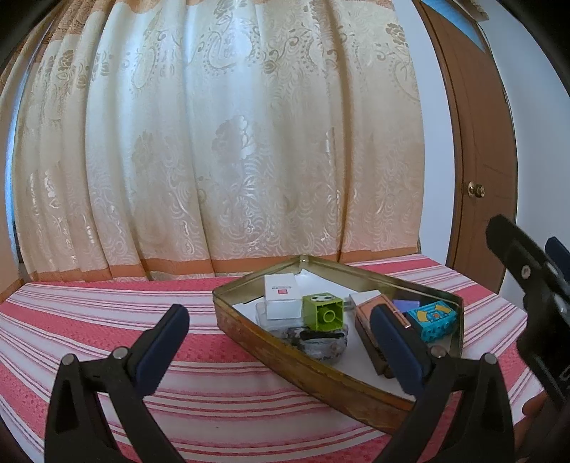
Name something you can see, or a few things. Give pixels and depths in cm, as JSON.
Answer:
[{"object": "lime-green toy brick", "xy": [323, 312], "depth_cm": 20.6}, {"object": "red-striped cloth", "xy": [107, 320], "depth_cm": 25.5}, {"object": "shallow gold metal tin", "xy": [302, 360], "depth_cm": 16.3}]

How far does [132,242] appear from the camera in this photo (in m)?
0.375

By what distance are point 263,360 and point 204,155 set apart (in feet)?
1.163

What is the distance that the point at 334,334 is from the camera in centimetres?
20.1

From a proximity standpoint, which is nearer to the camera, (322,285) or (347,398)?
(347,398)

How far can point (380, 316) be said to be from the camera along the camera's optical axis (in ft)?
0.299

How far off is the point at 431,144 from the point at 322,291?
588mm

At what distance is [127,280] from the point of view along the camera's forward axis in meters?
0.387

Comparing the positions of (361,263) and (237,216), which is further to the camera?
(361,263)

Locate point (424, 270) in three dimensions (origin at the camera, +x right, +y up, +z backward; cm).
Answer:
(33.4, -6.2, -41.9)

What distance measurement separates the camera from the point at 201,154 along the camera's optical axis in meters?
0.369

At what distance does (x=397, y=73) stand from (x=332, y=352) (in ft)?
1.826

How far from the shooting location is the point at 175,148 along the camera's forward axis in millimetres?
325

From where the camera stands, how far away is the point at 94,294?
321mm

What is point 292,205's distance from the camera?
0.441 metres

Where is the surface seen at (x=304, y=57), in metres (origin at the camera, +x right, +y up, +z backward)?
(0.050, 0.373, -0.314)

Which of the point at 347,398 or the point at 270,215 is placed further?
the point at 270,215

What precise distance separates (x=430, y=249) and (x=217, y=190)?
676 millimetres
